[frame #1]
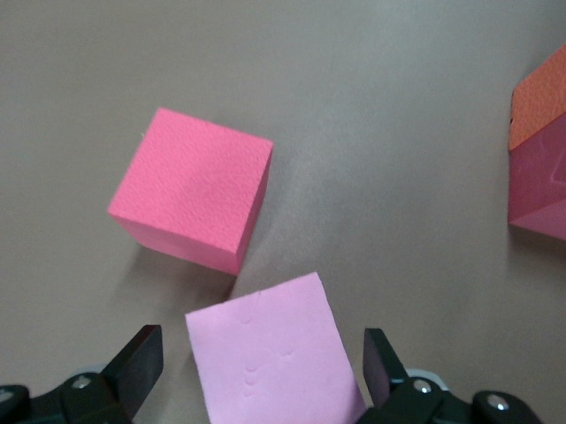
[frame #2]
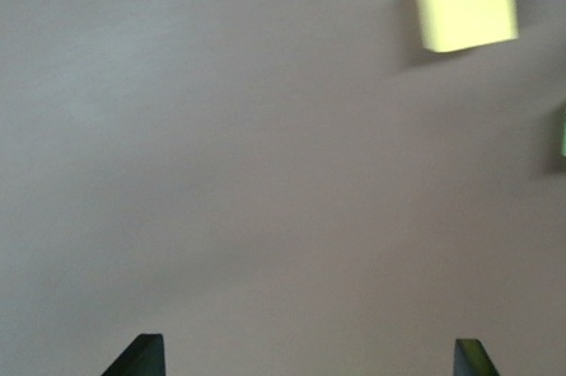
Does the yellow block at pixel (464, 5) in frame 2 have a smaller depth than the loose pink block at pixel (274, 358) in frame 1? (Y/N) N
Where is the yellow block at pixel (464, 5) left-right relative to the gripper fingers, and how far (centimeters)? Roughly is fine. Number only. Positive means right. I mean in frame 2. 11
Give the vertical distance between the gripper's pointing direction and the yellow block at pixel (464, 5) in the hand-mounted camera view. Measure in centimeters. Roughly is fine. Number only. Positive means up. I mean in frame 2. 18
